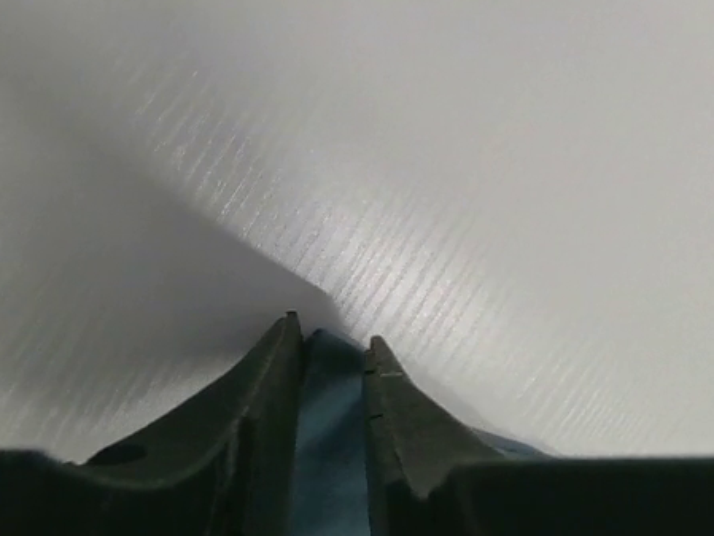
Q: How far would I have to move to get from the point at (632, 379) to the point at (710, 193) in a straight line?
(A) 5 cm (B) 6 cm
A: B
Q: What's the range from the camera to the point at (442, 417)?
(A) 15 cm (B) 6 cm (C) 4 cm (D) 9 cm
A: D
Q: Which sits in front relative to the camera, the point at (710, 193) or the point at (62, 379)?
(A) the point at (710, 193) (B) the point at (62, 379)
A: B
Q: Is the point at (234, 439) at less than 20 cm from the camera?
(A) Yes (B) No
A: A
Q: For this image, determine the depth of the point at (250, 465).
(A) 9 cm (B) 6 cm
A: A
